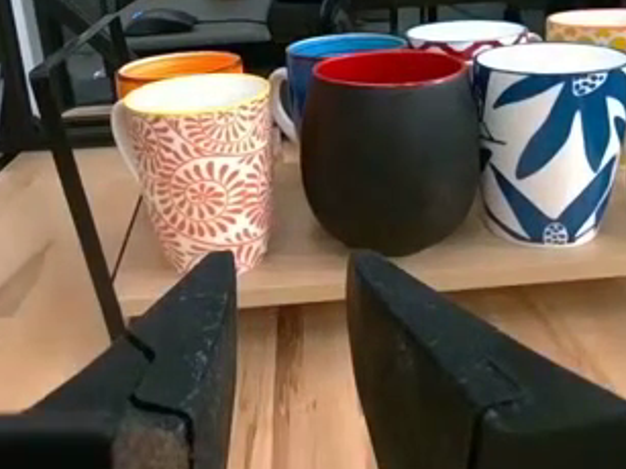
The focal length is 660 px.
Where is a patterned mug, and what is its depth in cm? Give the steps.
Location: (190, 121)
Endpoints: (133, 173), (272, 173)
Size in pixels = 272 - 133 = 139 px
Real size: about 7.7 cm
Distance = focal length * real size / size in pixels = 660 * 7.7 / 139 = 36.6 cm
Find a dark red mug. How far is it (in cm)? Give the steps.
Location: (390, 119)
Endpoints: (300, 152), (478, 152)
Size in pixels = 478 - 300 = 178 px
Real size: about 9.8 cm
Distance = focal length * real size / size in pixels = 660 * 9.8 / 178 = 36.3 cm
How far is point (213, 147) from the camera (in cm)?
34.2
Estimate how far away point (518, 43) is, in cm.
44.8
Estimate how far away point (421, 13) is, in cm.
102.6
